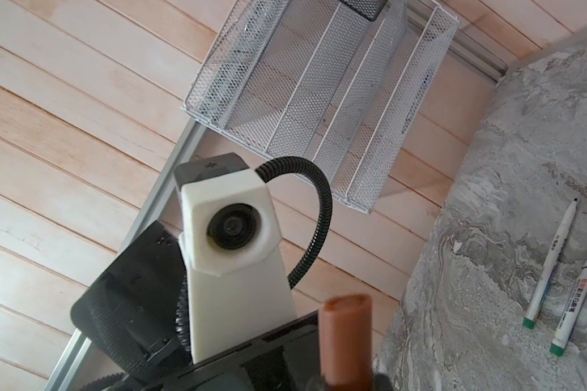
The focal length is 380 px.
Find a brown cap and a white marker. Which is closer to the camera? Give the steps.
Brown cap: at (347, 312), depth ≈ 8.2 cm
White marker: at (570, 213), depth ≈ 38.3 cm
Comparison: 8.2 < 38.3
Answer: brown cap
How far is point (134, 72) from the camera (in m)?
0.63
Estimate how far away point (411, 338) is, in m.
0.56
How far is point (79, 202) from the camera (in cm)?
60.9
